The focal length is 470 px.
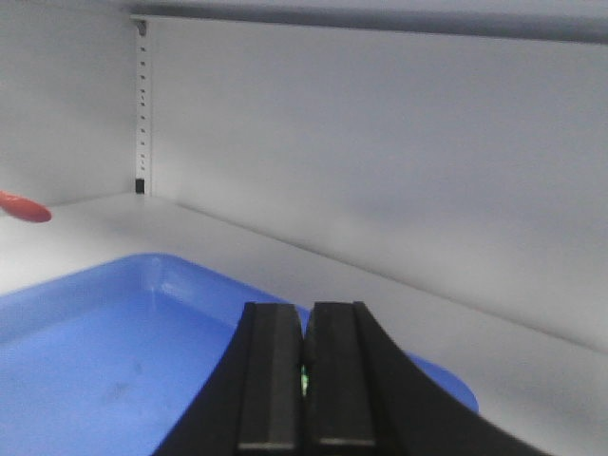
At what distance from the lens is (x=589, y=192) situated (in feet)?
1.398

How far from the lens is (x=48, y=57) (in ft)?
1.916

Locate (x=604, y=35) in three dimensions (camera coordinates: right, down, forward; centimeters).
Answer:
(25.4, -15.0, 40.0)

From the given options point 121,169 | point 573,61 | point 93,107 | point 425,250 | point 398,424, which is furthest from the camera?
point 121,169

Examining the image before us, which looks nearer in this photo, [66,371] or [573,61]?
[66,371]

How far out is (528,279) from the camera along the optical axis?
0.468 metres

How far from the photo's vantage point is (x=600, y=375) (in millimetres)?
412

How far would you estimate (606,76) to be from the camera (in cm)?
40.5

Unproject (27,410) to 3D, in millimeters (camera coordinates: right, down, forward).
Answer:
(-170, 121, 290)

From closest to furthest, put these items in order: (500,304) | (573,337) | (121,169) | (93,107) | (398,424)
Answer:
(398,424) < (573,337) < (500,304) < (93,107) < (121,169)

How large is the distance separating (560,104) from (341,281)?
28.0cm

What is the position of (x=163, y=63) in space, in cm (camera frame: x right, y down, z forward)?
(-20.3, -21.8, 68.6)

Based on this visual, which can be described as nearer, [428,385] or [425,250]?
[428,385]

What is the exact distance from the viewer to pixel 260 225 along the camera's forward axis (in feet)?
2.125

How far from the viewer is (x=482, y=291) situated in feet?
1.626

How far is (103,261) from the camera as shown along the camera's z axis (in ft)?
1.696

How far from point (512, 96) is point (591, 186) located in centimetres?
10.8

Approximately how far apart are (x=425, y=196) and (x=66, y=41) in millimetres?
482

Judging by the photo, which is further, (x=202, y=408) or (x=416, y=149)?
(x=416, y=149)

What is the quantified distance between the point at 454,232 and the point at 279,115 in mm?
258

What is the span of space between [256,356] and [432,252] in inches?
17.82

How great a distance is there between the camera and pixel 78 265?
1.641 feet

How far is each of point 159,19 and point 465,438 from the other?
0.689 metres
